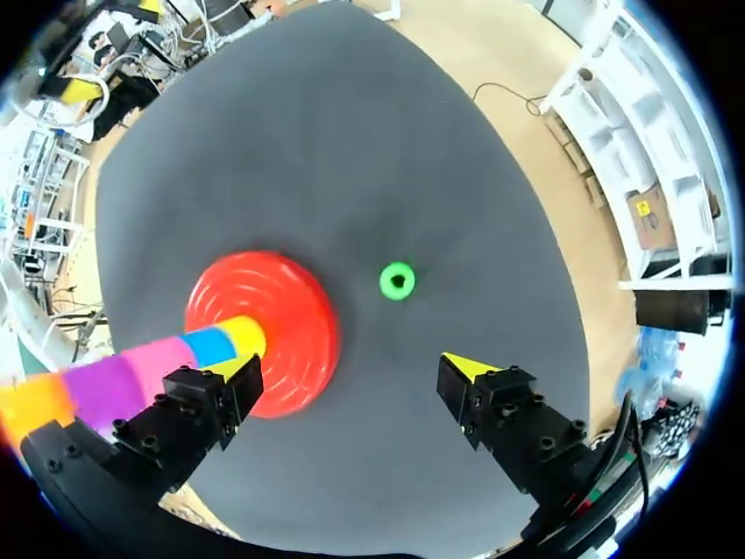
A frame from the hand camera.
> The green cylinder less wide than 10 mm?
nope
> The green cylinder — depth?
174 mm
